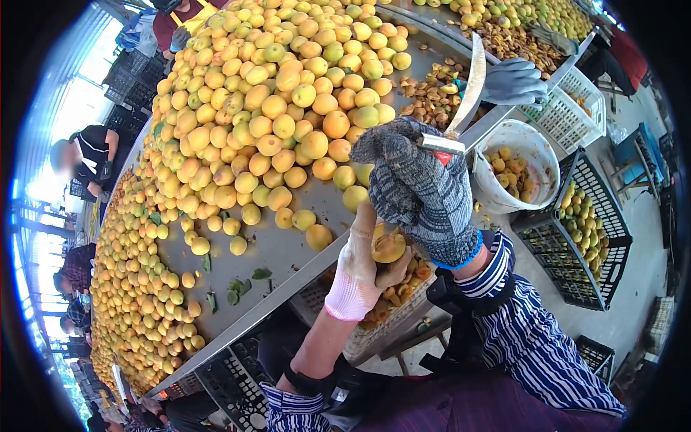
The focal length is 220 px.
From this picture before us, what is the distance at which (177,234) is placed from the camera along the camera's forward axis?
1.652 ft

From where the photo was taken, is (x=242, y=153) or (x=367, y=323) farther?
(x=367, y=323)

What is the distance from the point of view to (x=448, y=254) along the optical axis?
0.171m

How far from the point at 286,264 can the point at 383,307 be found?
1.226ft

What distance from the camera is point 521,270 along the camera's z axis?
0.645 m

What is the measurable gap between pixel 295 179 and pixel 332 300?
251 mm

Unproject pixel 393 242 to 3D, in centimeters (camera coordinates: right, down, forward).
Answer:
(4.5, 2.1, 23.5)

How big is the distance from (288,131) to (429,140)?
305 millimetres

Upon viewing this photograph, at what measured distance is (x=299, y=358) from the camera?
0.238 m

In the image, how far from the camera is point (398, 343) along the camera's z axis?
27.06 inches

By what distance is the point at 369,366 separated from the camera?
0.709 metres

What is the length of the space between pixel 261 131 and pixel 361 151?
0.293m

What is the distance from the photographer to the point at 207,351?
0.362m

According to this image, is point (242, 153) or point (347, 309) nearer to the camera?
point (347, 309)

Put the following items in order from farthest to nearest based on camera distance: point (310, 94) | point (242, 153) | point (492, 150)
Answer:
point (492, 150)
point (242, 153)
point (310, 94)

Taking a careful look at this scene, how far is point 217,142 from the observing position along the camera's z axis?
1.207 feet

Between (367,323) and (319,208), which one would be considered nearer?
(319,208)

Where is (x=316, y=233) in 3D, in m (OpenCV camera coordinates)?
(-0.059, 0.017, 0.363)

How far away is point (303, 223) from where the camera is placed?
376 millimetres

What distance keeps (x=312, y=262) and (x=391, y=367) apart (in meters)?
0.629

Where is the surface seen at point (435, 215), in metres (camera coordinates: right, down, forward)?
(0.054, -0.005, 0.137)

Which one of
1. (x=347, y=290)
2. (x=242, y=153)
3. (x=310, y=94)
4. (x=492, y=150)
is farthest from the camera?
(x=492, y=150)

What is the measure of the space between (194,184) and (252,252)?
22.2 centimetres
